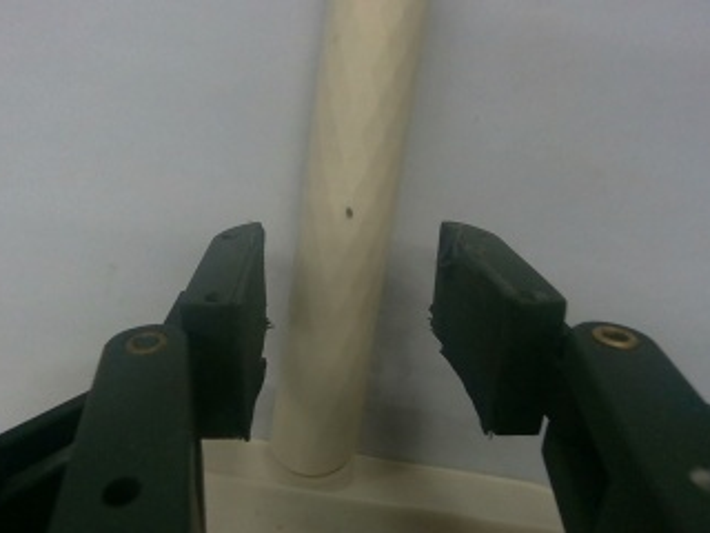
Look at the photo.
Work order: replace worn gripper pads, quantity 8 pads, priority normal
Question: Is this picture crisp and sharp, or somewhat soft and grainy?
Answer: Somewhat soft and grainy

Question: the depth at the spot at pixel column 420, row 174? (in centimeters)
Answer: Its depth is about 12.3 cm.

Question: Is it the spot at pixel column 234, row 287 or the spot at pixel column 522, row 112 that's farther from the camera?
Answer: Probably the spot at pixel column 522, row 112.

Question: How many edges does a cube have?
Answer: A cube has twelve edges.

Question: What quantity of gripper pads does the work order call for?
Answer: 8 pads

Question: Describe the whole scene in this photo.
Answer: Two dark gripper fingers reach in from the lower left and lower right, on either side of a cream-coloured rod with a faceted surface. The rod meets a cream-coloured piece at the bottom of the view, and the background is a plain pale grey surface.

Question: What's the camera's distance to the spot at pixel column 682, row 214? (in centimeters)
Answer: Somewhere near 12.4 cm.

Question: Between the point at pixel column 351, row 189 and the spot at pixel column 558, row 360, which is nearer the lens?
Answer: The spot at pixel column 558, row 360, it seems.

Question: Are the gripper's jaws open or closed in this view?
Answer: The jaws are open, with a gap between them.

